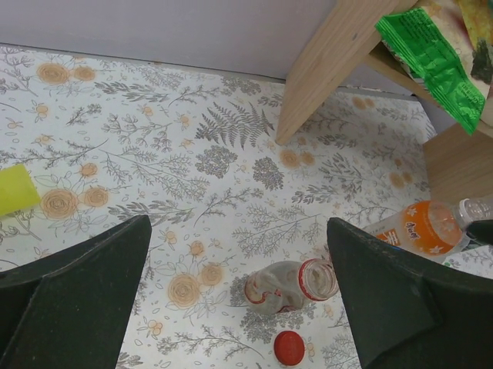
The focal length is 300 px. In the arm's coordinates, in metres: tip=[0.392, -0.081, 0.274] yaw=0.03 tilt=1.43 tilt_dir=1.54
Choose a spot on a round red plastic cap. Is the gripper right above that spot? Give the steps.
Round red plastic cap: pixel (288, 344)
Where the gripper would land: (152, 304)
Offset right in the image ≈ 0.174 m
Offset up in the image ≈ -0.037 m
Image right, in the arm's axes = (cos(yaw), sin(yaw)) = (cos(0.03), sin(0.03)) = (1.000, 0.030)
Image up, in the arm's axes = (-sin(yaw), cos(yaw)) = (-0.030, 1.000)
Move = offset right * image right + offset up * image up = 0.174 * (1.000, 0.030) + (-0.037) * (-0.030, 1.000) = (0.175, -0.032) m
New position = tip + move = (0.392, -0.081) + (0.175, -0.032) = (0.567, -0.113) m
Length of the move = sqrt(0.175^2 + (-0.032)^2) = 0.178 m
Lined up (within 0.02 m)? 0.178 >= 0.02, so no
